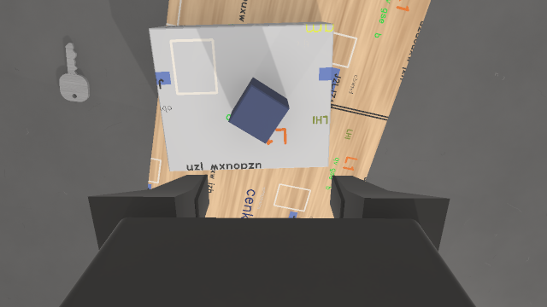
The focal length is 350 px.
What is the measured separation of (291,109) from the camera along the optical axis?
0.885ft

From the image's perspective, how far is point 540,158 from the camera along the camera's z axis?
13.76 inches

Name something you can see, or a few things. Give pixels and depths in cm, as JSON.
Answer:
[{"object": "box", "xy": [218, 81], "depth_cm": 26.1}, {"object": "cube", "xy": [259, 111], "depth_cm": 23.9}, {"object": "key", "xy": [73, 80], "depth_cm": 31.0}]

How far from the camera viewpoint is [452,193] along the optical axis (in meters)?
0.362

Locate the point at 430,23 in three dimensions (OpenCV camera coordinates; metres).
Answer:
(0.133, -0.111, 0.301)

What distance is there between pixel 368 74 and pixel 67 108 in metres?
0.273

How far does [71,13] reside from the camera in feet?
0.961

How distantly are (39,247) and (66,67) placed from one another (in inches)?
7.91

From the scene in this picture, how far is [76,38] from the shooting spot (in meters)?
0.300

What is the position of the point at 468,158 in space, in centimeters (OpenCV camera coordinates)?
(19.2, 0.5, 34.8)

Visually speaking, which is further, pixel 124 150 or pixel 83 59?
pixel 124 150

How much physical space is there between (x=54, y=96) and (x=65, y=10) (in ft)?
0.250

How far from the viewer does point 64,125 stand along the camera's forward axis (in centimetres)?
32.9

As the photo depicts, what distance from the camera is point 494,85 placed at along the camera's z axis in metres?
0.322

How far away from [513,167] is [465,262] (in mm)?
118

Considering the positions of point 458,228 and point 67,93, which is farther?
point 458,228

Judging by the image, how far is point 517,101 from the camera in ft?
1.076

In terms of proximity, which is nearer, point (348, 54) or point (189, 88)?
point (189, 88)
